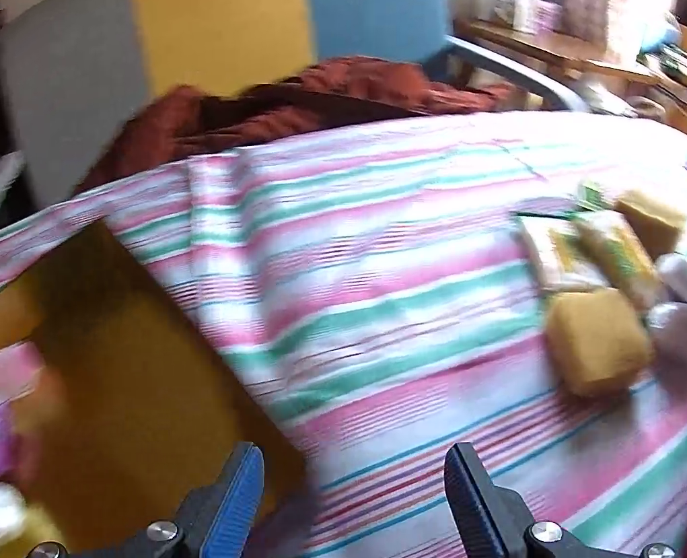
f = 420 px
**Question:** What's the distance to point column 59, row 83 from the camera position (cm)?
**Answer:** 72.7

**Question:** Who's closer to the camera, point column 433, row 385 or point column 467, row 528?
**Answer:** point column 467, row 528

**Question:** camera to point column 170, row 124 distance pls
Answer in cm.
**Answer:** 55.1

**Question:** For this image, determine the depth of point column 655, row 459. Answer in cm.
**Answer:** 17.5

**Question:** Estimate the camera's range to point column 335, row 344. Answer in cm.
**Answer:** 24.9

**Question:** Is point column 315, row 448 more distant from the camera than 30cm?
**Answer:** Nope

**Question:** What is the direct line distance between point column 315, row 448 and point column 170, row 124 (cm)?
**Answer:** 53.4

